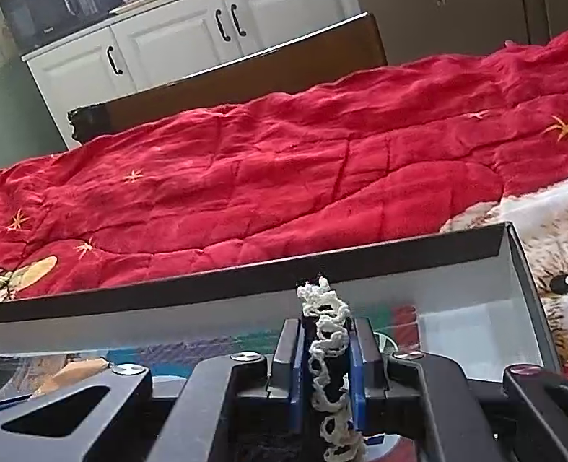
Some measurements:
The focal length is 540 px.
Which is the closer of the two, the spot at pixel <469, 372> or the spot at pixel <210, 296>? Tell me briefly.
Going with the spot at pixel <469, 372>.
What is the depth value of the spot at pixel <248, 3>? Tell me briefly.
I'd estimate 161.7 cm.
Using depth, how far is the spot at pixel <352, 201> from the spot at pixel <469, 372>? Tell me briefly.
Around 15.2 cm, point to point.
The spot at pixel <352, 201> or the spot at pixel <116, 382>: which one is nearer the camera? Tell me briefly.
The spot at pixel <116, 382> is closest.
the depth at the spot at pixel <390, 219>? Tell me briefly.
29.4 cm, roughly.
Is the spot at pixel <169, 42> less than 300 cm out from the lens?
Yes
